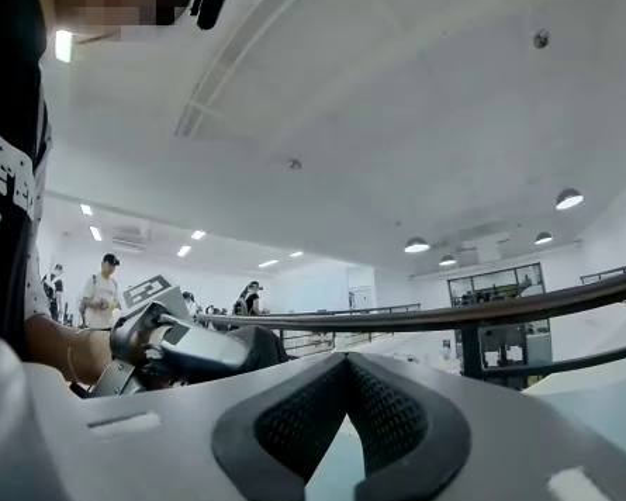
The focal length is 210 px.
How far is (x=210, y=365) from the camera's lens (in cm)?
14.4

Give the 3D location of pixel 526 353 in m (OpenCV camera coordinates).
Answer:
(6.803, 3.508, 4.449)

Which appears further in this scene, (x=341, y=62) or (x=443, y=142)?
(x=443, y=142)

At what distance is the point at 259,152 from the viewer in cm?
330.8

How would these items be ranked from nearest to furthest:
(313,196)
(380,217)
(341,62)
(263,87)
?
(341,62) → (263,87) → (313,196) → (380,217)

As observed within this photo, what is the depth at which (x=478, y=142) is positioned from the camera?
8.708 ft

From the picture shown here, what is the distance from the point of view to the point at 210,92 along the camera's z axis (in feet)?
7.018

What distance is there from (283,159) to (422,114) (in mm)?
2305

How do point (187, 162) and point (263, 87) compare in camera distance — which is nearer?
point (263, 87)

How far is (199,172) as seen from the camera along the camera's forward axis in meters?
3.197

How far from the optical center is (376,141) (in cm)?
299.9

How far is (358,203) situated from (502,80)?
11.204 ft

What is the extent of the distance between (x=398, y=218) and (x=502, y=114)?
3220mm

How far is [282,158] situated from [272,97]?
112.2 centimetres

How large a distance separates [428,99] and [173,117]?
11.213ft

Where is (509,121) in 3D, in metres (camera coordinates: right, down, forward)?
(2.956, -2.029, 2.122)

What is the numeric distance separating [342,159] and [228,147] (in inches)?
73.08

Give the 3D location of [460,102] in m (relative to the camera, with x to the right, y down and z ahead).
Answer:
(1.937, -2.056, 2.102)

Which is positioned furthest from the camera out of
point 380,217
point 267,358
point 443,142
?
point 380,217

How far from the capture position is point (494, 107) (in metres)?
2.012

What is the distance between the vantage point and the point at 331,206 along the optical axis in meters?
4.377

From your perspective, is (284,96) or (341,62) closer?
(341,62)

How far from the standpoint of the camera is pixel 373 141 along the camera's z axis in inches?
118.28
